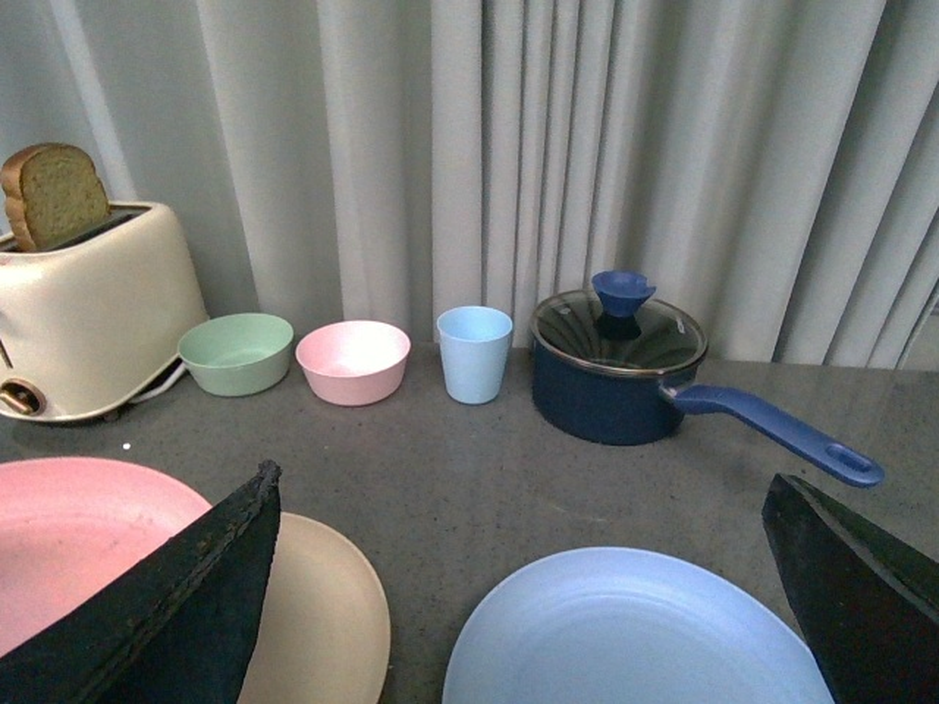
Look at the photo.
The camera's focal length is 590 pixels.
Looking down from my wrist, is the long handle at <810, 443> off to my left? No.
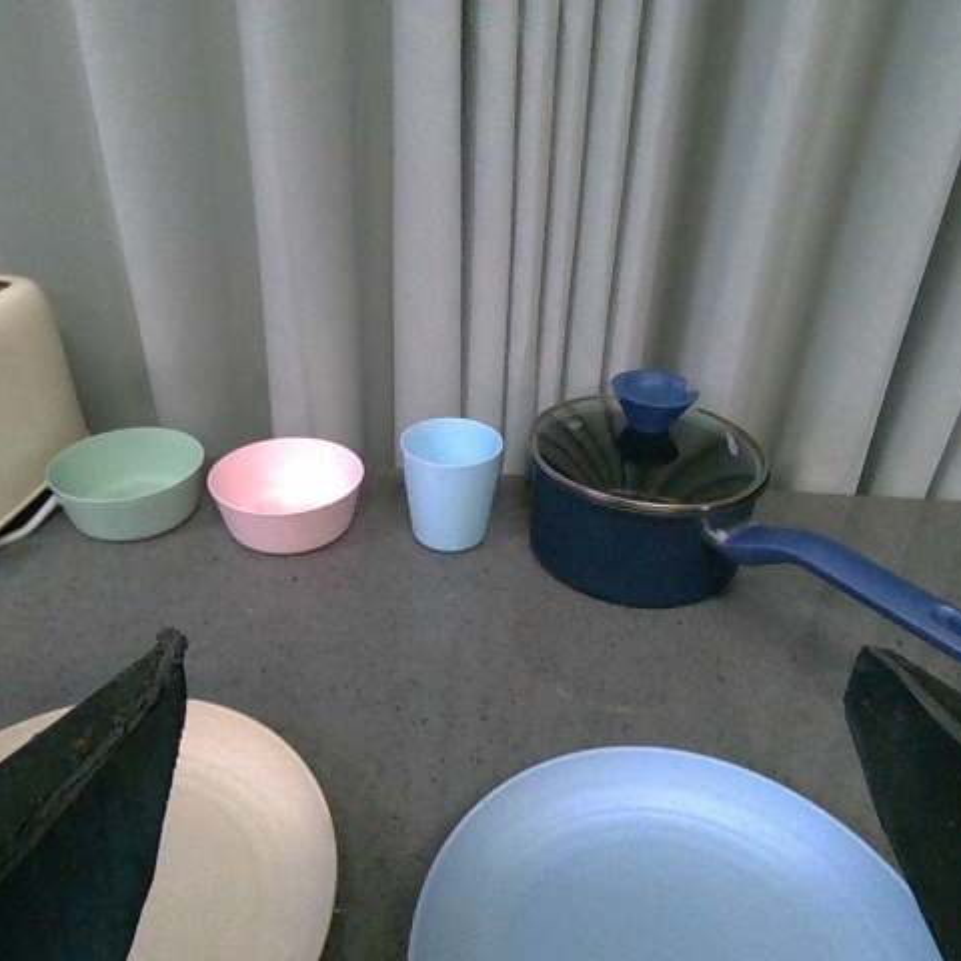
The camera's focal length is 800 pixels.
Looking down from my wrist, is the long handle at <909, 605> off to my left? No.
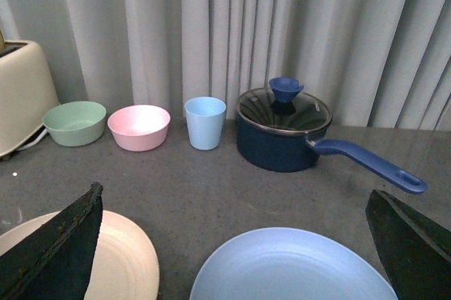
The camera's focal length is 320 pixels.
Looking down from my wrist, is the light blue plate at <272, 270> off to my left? No.
